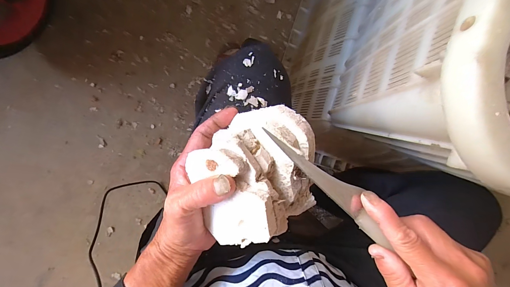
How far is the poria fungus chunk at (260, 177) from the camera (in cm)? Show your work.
Edges: (246, 111), (246, 246)
Actual size ≈ 11.7 cm
Size in the image = 246 - 111 = 135 px
Focal length ≈ 240 px
Depth = focal length × actual size / size in the image = 240 × 11.7 / 135 = 20.8 cm
